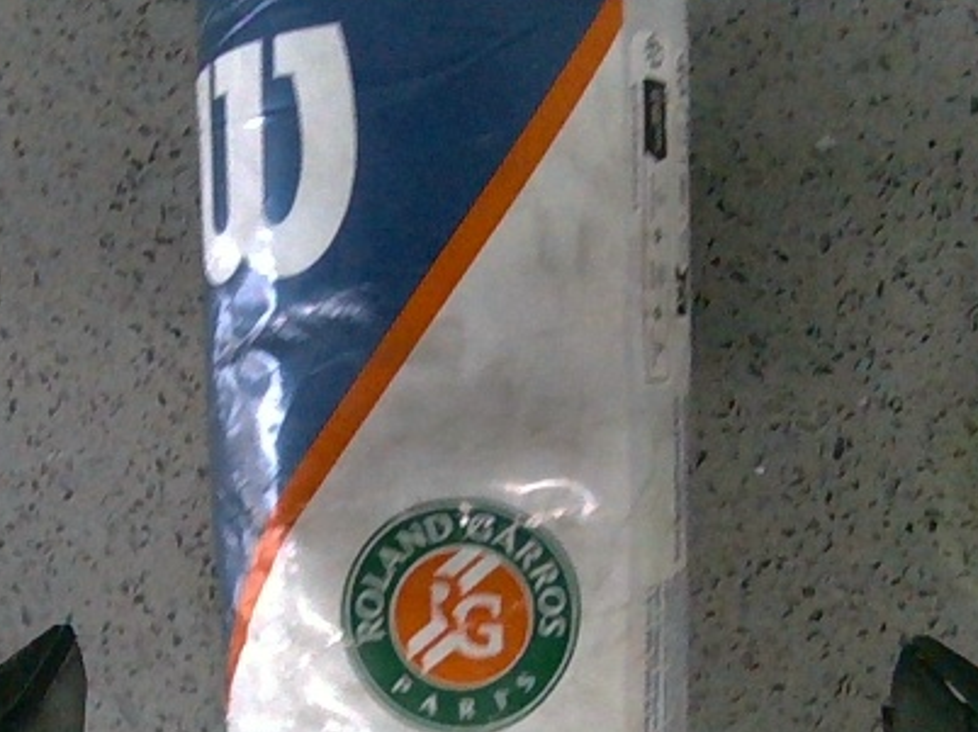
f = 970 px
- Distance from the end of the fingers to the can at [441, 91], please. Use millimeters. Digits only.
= 62
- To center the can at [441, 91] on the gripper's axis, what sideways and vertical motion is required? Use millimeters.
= 2 to the left and 50 up
